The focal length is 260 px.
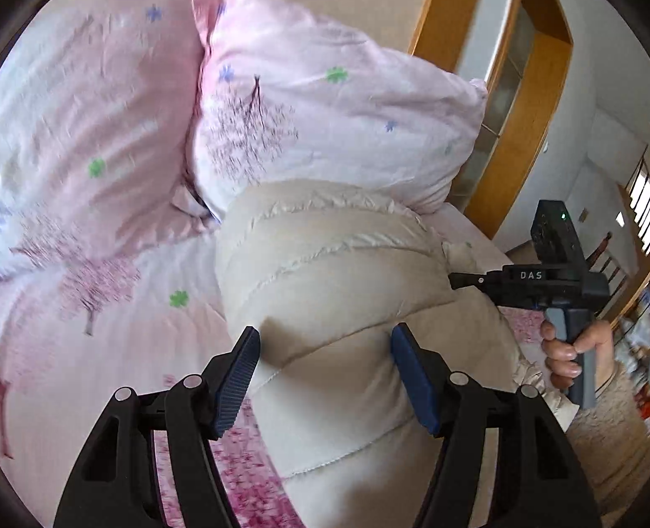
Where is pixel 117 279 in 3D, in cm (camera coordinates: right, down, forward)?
(-21.9, 1.6, 21.0)

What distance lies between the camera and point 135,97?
18.8cm

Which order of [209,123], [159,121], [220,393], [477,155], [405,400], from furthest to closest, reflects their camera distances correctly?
1. [477,155]
2. [209,123]
3. [159,121]
4. [405,400]
5. [220,393]

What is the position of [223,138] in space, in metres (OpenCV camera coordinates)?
(-0.127, -0.157, 0.282)

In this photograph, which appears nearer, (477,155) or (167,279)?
(167,279)

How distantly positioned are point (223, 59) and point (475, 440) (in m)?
0.375

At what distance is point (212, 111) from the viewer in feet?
0.858

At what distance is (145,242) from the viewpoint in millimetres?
270

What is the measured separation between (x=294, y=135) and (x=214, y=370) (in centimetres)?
29.8

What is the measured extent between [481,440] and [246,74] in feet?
1.165

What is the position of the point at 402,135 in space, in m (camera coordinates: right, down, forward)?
(0.113, -0.190, 0.339)

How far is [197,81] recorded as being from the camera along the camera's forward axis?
24.2cm

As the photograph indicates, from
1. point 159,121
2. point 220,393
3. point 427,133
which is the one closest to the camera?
point 220,393

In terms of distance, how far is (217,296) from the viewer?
263 millimetres

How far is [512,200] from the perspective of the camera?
129.2 cm

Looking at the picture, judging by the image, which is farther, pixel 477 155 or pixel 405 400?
pixel 477 155

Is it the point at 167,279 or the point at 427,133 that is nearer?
the point at 167,279

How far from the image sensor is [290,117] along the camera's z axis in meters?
0.286

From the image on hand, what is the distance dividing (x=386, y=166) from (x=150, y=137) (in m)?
0.332

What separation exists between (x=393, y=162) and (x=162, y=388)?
40.6 centimetres

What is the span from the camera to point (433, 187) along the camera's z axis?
45.0cm

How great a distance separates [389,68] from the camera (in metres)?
0.250

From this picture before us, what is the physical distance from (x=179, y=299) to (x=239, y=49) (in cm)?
29.3
